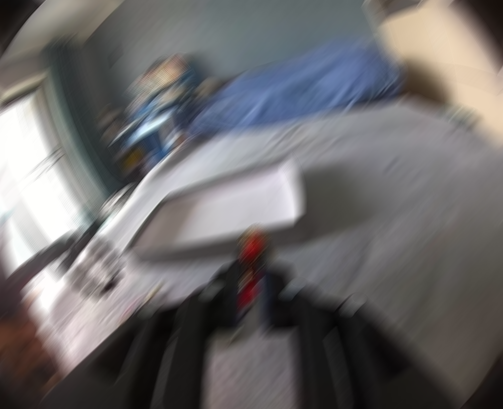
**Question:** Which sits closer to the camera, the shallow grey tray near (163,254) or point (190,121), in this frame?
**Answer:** the shallow grey tray near (163,254)

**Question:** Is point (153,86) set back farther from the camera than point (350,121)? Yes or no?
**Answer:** yes

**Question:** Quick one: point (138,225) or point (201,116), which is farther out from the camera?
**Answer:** point (201,116)

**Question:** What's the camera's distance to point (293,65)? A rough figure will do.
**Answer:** roughly 944 mm

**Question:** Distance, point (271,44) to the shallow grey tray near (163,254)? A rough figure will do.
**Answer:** roughly 1831 mm

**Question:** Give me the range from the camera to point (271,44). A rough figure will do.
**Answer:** roughly 1254 mm

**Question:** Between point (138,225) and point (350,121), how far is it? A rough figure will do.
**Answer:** roughly 742 mm

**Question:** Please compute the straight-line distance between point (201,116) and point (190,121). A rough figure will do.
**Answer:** roughly 74 mm

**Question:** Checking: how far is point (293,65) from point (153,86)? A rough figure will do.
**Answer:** roughly 1315 mm

